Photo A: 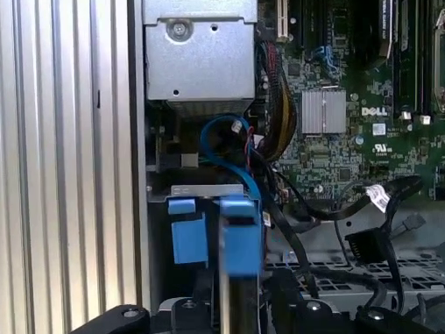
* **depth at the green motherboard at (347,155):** 351 millimetres
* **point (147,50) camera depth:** 198 millimetres
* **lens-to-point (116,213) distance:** 366 millimetres
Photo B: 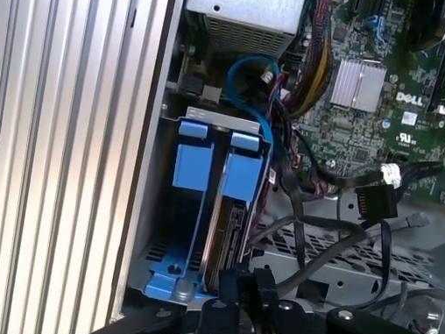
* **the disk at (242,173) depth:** 208 millimetres
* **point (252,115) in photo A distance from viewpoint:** 334 millimetres
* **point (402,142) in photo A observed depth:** 354 millimetres
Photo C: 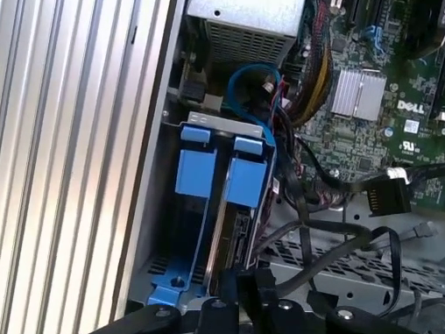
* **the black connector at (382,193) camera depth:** 138 millimetres
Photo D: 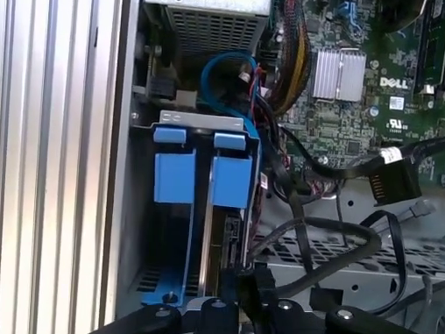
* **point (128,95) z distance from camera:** 167 millimetres
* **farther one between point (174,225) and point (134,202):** point (174,225)
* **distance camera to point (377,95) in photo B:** 325 millimetres
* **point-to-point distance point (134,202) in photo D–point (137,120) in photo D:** 54 millimetres
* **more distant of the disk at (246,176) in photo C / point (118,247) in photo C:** point (118,247) in photo C
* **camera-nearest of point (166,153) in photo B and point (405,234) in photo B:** point (166,153) in photo B
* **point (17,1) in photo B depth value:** 349 millimetres
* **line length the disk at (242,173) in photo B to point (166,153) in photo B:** 60 millimetres
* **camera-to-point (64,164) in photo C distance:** 362 millimetres
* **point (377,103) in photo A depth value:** 351 millimetres
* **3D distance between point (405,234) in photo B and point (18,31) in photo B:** 452 millimetres
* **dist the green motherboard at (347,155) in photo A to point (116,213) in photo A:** 248 millimetres
